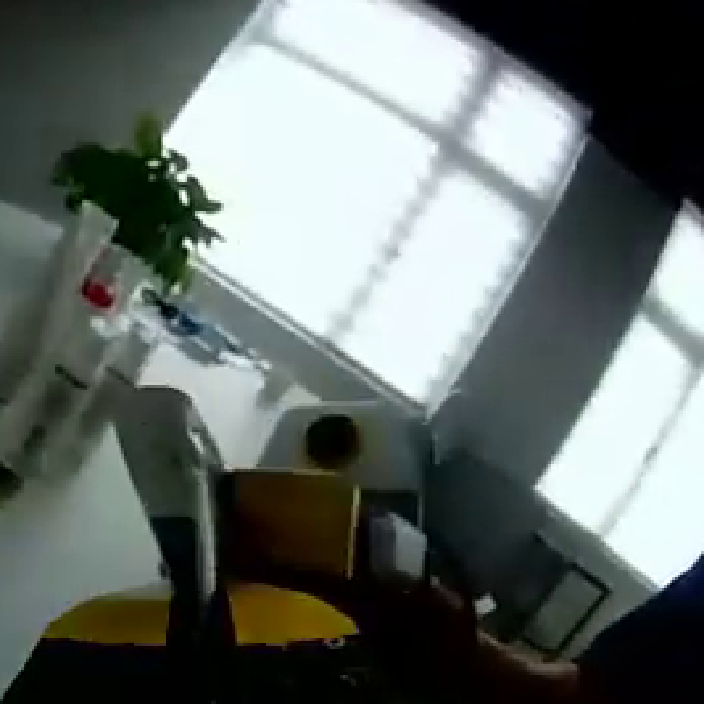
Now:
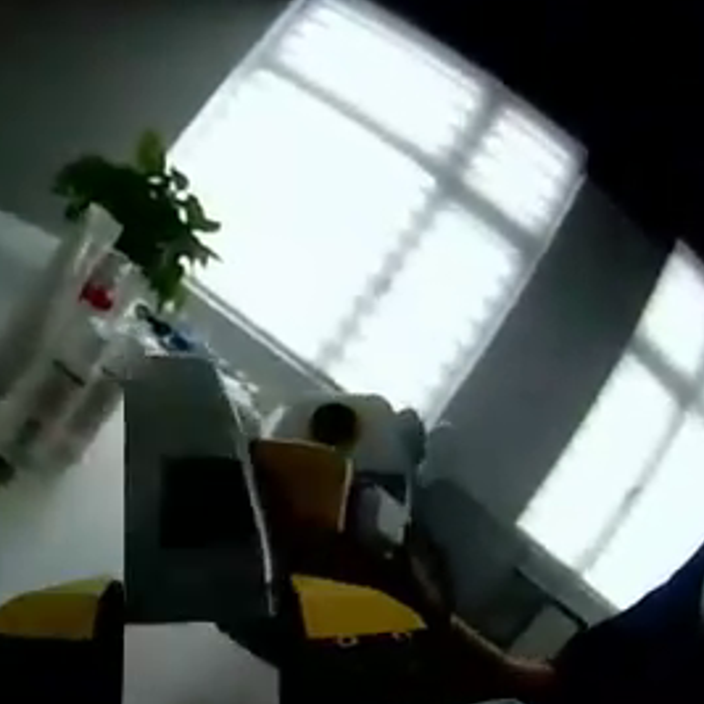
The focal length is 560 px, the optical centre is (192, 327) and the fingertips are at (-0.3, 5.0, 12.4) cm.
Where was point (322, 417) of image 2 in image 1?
[319, 434]
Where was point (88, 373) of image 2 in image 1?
[91, 375]
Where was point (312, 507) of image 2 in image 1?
[312, 552]
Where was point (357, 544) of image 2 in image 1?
[370, 583]
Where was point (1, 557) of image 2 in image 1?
[14, 573]
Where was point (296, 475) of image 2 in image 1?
[288, 513]
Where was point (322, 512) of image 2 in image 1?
[328, 558]
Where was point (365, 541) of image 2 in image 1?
[379, 580]
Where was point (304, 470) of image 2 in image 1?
[299, 504]
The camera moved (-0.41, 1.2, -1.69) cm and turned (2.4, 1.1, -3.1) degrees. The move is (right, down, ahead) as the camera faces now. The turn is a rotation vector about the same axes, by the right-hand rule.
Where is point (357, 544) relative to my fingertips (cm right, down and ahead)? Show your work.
Same point in image 1: (370, 583)
Lens distortion: too large to triangulate
Estimated depth: about 18.9 cm
Right of the camera: about 6.1 cm
Down from the camera: about 8.0 cm
Offset = (right, down, depth) - fingertips = (6.1, 8.0, 18.9) - (-0.3, 5.0, 12.4) = (6.4, 3.0, 6.5) cm
Between the fingers? no
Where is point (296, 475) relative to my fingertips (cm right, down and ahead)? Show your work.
Same point in image 1: (288, 513)
Lens distortion: small
Corrected for the turn = (288, 513) rotated by (-2.4, -1.1, 3.1) degrees = (267, 544)
Shift in y = 544 - 475 = 69 px
Pixels from centre = 544 - 327 = 217 px
Depth = (focal length * move down - pixels from centre * move ahead) / shift = (560 * 1.2 - 217 * (-1.69)) / 69 = (672 - (-366.73)) / 69 = 1038.73 / 69 = 15.1 cm
Right of the camera = (x - centre x) * depth / focal length = (296 - 192) * 15.1 / 560 = 2.8 cm
Down from the camera = (y - centre y) * depth / focal length = (475 - 327) * 15.1 / 560 = 4.0 cm
Offset = (right, down, depth) - fingertips = (2.8, 4.0, 15.1) - (-0.3, 5.0, 12.4) = (3.1, -1.0, 2.7) cm
Between the fingers? no
